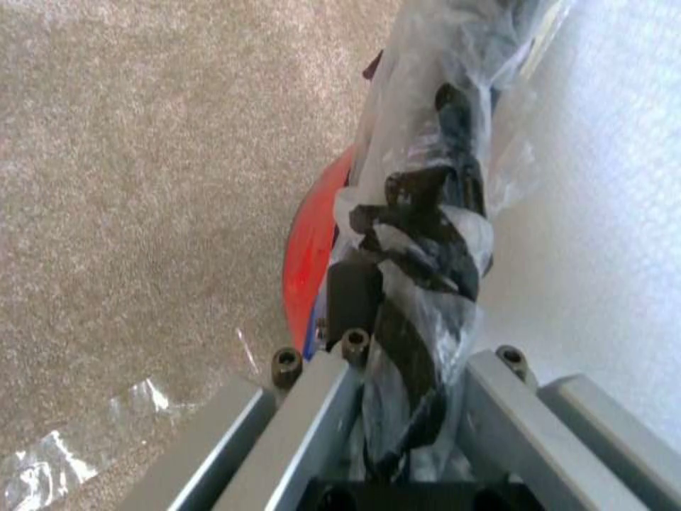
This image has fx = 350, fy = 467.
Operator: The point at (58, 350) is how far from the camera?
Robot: About 0.313 m.
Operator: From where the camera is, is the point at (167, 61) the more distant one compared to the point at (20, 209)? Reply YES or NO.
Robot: YES
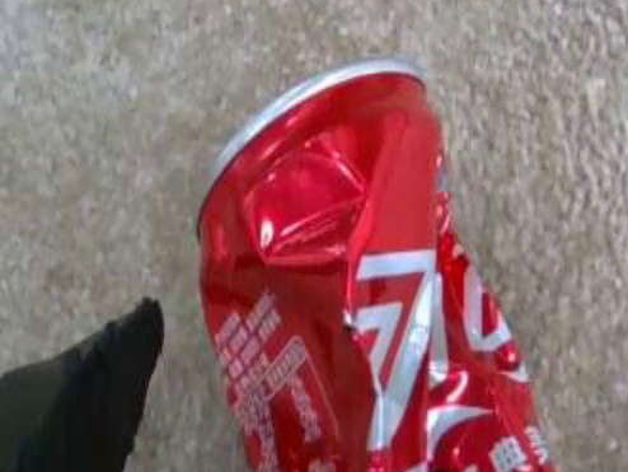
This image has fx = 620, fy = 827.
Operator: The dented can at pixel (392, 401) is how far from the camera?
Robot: About 0.103 m.
